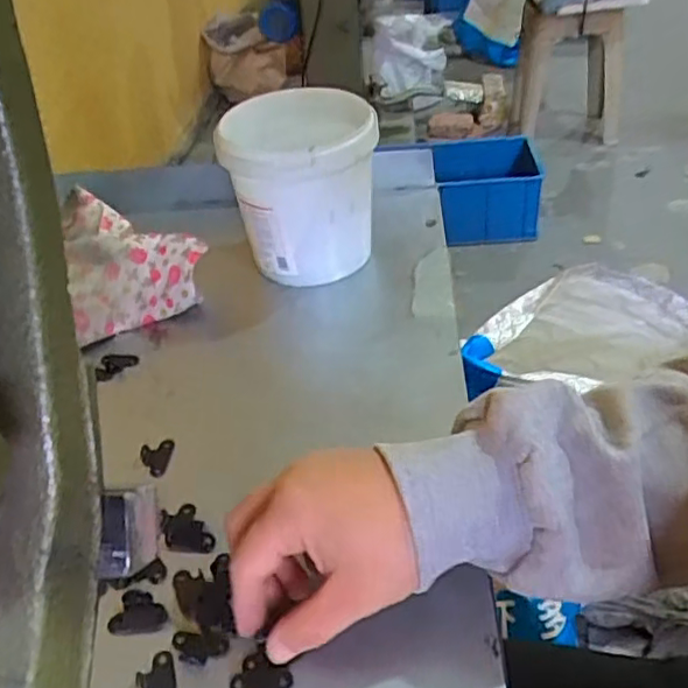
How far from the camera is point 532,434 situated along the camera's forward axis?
0.313 m

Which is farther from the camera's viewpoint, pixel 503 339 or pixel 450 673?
pixel 503 339

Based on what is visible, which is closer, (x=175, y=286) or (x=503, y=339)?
(x=175, y=286)

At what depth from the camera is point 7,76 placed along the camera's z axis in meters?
0.151

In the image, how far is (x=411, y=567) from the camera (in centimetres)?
31.5

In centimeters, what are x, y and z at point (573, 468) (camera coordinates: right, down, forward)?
(10.8, 5.8, 33.0)

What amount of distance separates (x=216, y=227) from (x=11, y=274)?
0.565 metres

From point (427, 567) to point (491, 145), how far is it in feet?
6.715

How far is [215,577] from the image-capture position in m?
0.375

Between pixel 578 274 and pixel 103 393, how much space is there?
25.01 inches

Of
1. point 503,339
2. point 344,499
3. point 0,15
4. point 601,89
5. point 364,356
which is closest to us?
point 0,15

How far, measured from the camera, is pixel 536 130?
8.433 feet

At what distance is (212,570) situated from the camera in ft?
1.237

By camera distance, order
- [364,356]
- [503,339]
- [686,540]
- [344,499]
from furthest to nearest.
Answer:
[503,339]
[364,356]
[686,540]
[344,499]

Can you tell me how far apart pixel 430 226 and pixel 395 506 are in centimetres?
37.6

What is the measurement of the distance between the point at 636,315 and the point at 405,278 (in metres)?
0.510

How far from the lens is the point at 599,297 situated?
0.939 m

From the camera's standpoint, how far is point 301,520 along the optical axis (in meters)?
0.310

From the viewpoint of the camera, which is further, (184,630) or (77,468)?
(184,630)

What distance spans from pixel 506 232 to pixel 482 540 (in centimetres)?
192.1

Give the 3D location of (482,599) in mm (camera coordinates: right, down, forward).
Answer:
(70, 129, 355)

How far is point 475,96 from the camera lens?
9.046 ft

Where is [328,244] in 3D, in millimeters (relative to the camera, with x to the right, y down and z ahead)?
(-13, -79, 559)
